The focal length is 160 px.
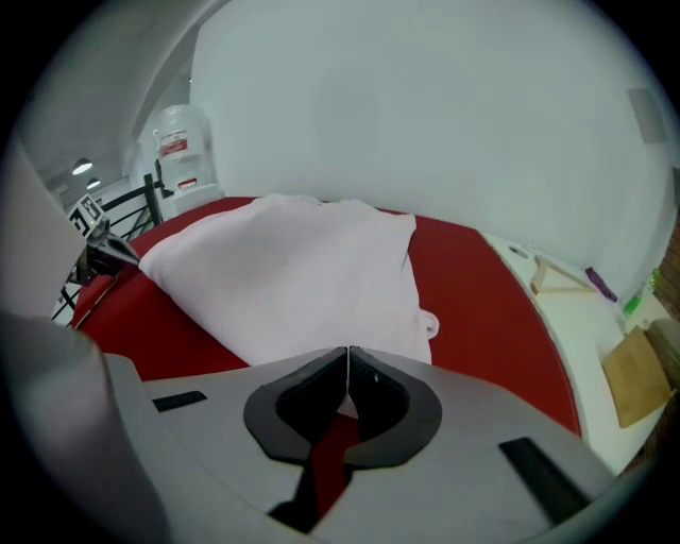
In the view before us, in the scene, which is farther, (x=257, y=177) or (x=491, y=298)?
(x=257, y=177)

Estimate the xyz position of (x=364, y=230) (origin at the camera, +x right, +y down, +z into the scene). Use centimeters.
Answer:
(3.4, -7.6, 29.7)

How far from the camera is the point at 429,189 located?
0.432 meters

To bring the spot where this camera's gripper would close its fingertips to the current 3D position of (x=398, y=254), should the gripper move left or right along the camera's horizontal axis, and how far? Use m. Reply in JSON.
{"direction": "right", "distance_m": 0.084}

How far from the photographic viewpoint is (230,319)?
136 mm

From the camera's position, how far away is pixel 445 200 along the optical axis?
43.0cm

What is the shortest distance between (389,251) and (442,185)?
36.3 cm

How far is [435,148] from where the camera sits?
36.4 centimetres

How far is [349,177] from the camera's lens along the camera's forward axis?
1.648 ft

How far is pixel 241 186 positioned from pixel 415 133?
0.795 metres

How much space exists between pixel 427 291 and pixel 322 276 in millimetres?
134

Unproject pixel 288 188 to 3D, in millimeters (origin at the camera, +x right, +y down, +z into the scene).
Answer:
(-242, -338, 600)

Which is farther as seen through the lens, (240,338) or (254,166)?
(254,166)

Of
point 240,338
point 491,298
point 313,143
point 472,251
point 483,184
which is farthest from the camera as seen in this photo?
point 313,143

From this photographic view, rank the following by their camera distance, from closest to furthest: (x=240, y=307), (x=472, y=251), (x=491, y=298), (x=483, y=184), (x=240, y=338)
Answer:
(x=240, y=338)
(x=240, y=307)
(x=491, y=298)
(x=472, y=251)
(x=483, y=184)

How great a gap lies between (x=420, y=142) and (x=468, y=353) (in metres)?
0.524

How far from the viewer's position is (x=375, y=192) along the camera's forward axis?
19.69 inches

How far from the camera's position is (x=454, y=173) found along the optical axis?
14.97 inches

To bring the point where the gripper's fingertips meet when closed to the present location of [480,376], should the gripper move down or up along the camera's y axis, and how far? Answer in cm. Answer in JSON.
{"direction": "down", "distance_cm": 4.1}

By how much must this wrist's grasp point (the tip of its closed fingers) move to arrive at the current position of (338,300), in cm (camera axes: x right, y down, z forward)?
(-0.2, -2.3, 5.4)

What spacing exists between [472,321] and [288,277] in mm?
224

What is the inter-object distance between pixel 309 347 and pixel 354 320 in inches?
1.83

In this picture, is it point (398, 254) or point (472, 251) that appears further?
point (472, 251)

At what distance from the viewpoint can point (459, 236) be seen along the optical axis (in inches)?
13.98

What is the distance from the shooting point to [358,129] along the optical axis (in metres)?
0.404

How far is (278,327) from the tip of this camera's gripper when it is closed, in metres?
0.061

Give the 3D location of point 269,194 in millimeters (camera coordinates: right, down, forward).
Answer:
(-352, -341, 645)
